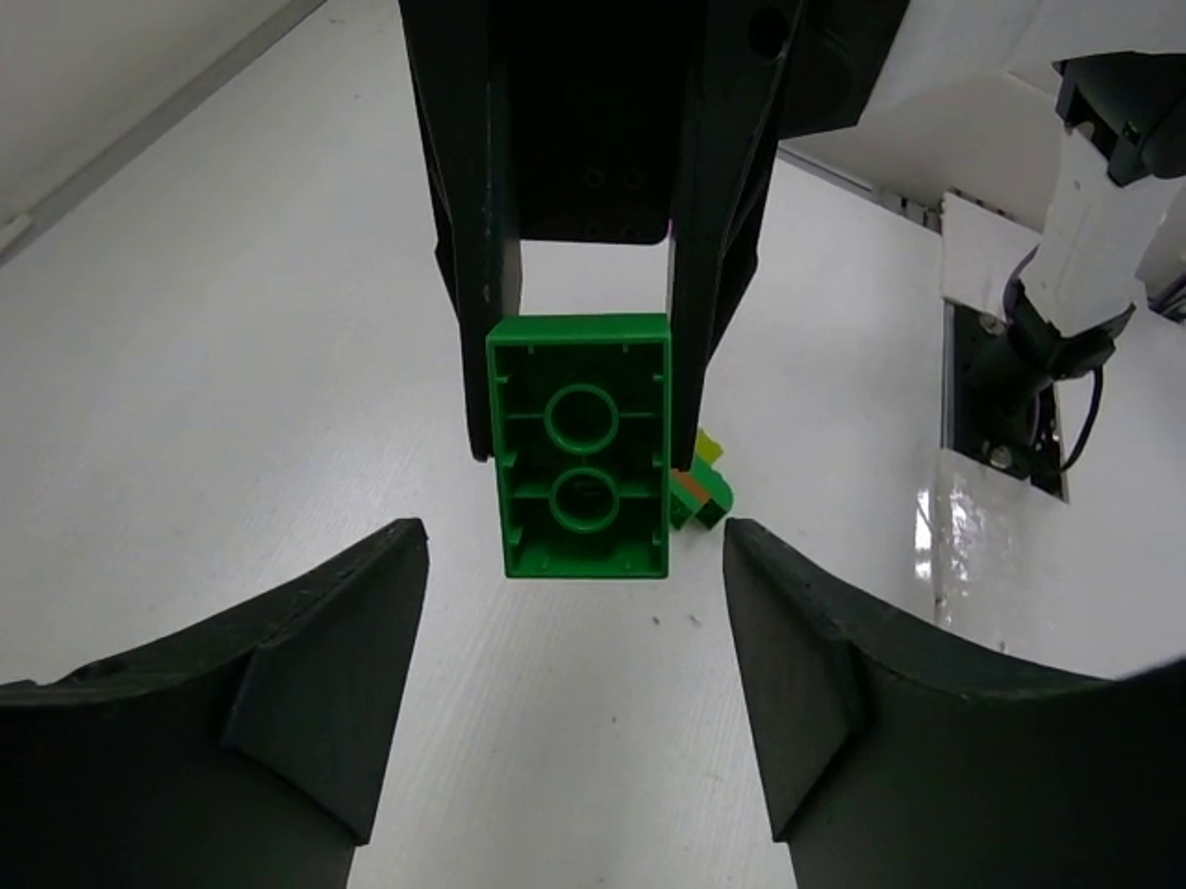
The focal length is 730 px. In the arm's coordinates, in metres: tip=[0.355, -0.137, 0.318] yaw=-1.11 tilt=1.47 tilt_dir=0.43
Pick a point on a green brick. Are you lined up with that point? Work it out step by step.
Green brick: at (579, 380)
Spot straight below the gripper: (569, 533)
Offset right in the image: about -0.006 m
Offset up in the image: about 0.014 m
Image right, in the arm's axes = (cos(yaw), sin(yaw)) = (cos(-1.11), sin(-1.11)) = (0.445, -0.896)
Image up, in the arm's axes = (-sin(yaw), cos(yaw)) = (0.896, 0.445)
Move = offset right * image right + offset up * image up = -0.006 * (0.445, -0.896) + 0.014 * (0.896, 0.445) = (0.010, 0.012) m
New position = tip + move = (0.355, -0.137) + (0.010, 0.012) = (0.365, -0.125) m
Distance to move = sqrt(0.010^2 + 0.012^2) = 0.016 m
Lined up (within 0.02 m)? 0.016 < 0.02, so yes
